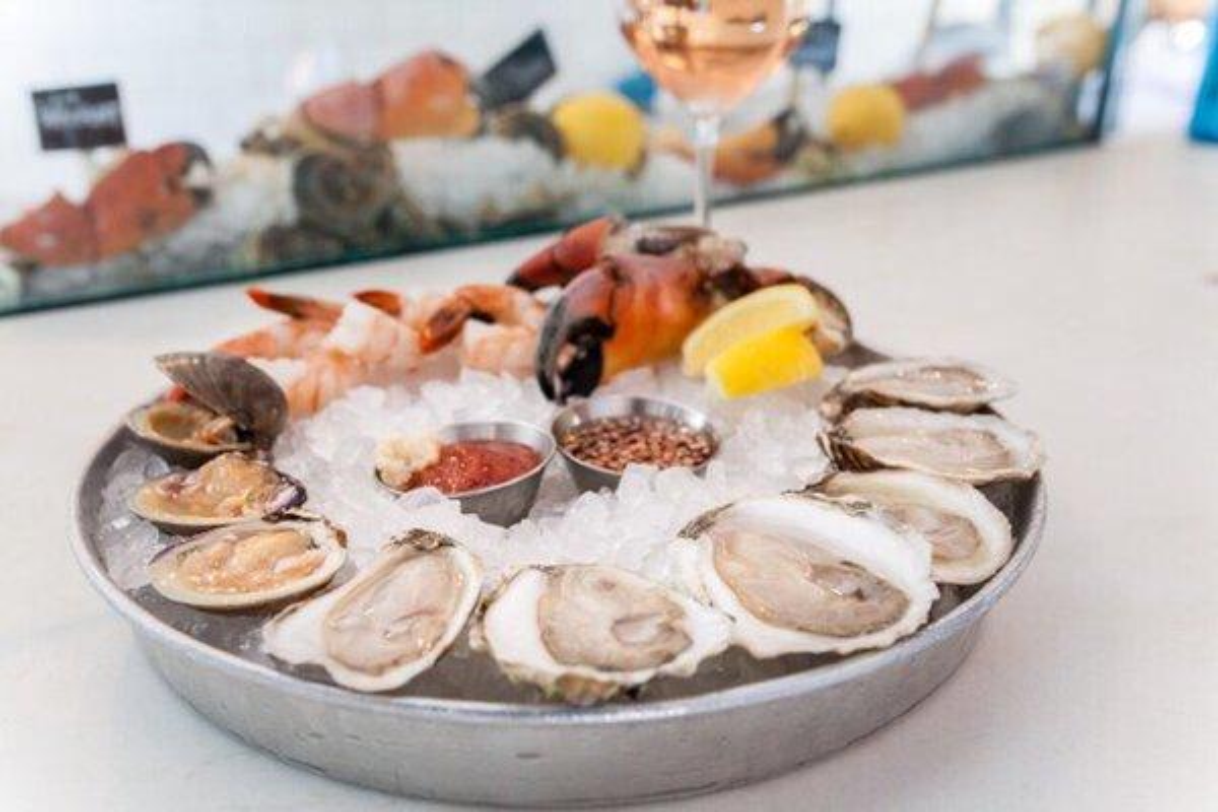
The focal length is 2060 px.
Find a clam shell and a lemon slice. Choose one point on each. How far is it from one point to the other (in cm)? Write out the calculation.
Clam shell: at (210, 522), depth ≈ 69.7 cm
Lemon slice: at (748, 323), depth ≈ 83.8 cm
Gap across the image ≈ 20.5 cm
Depth gap = 83.8 - 69.7 = 14.1 cm
Total distance = √(gap across the image² + depth gap²) = √(20.5² + 14.1²) = 24.9 cm
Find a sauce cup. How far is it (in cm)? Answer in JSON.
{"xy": [504, 492], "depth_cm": 74.2}
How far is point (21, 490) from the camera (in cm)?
85.1
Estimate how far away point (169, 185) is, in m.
1.058
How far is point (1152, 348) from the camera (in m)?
1.012
